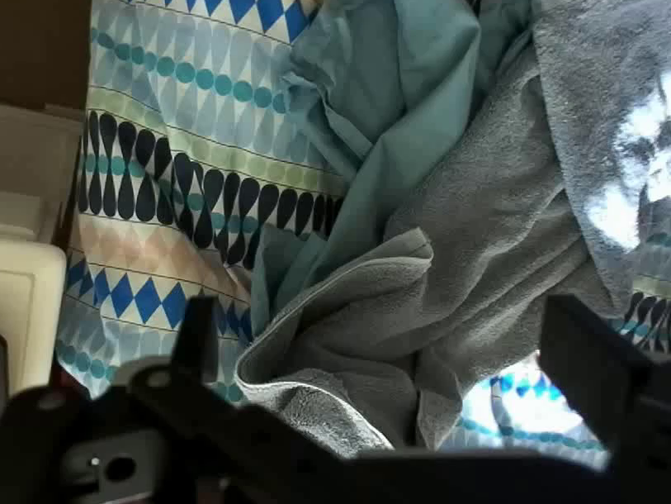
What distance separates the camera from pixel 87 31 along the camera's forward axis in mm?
1006

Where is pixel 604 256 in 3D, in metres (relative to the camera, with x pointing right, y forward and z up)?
(0.286, 0.689, -0.004)

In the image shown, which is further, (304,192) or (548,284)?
(548,284)

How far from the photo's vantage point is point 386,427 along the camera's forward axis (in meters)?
0.469

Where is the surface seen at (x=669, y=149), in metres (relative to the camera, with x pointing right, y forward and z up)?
(0.351, 0.684, 0.110)

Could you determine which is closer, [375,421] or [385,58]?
[375,421]

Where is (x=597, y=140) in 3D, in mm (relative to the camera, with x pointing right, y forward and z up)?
(259, 636, 112)

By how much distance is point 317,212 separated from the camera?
59.5 cm

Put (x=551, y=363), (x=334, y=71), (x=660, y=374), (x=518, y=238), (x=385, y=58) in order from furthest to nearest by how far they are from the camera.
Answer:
(x=518, y=238) → (x=385, y=58) → (x=334, y=71) → (x=551, y=363) → (x=660, y=374)

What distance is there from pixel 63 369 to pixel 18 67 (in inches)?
26.43

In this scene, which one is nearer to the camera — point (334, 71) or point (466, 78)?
point (334, 71)

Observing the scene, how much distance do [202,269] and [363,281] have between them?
0.491 ft

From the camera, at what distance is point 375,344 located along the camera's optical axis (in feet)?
1.810

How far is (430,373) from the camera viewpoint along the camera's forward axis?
0.631 meters

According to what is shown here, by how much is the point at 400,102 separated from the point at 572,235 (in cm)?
23.8

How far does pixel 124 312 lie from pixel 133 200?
0.334ft

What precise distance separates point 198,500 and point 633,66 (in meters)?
0.658

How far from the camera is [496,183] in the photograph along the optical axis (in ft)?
2.040

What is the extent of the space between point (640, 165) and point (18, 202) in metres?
0.643

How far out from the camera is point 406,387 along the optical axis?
0.554m

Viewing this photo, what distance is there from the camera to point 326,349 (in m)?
0.534

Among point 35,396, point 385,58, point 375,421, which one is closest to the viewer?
point 35,396

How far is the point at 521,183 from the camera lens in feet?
2.068
